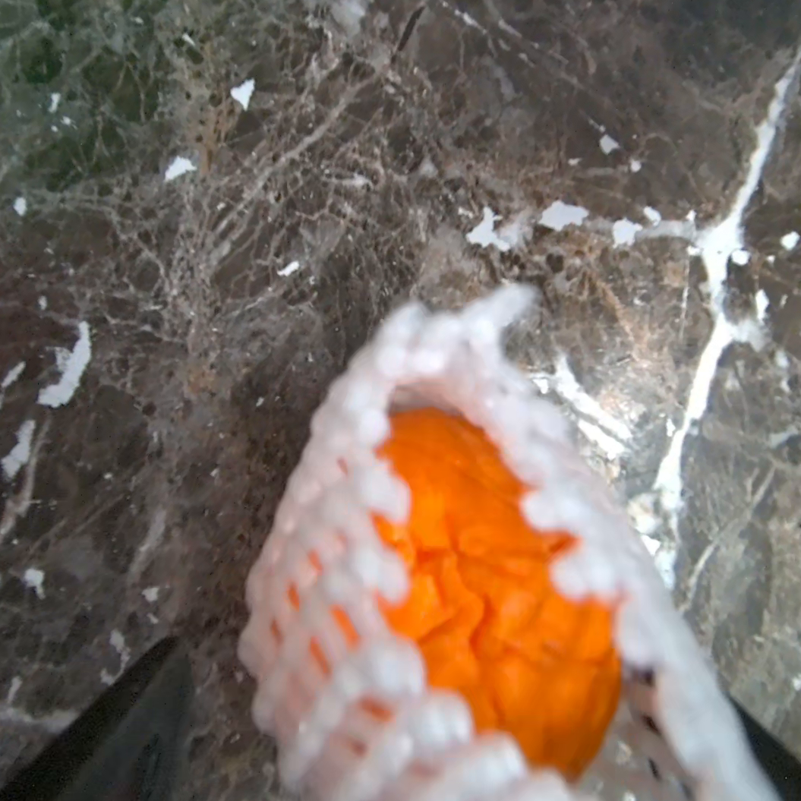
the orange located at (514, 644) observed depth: 3.3 inches
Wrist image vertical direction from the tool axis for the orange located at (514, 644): up
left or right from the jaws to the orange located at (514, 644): right
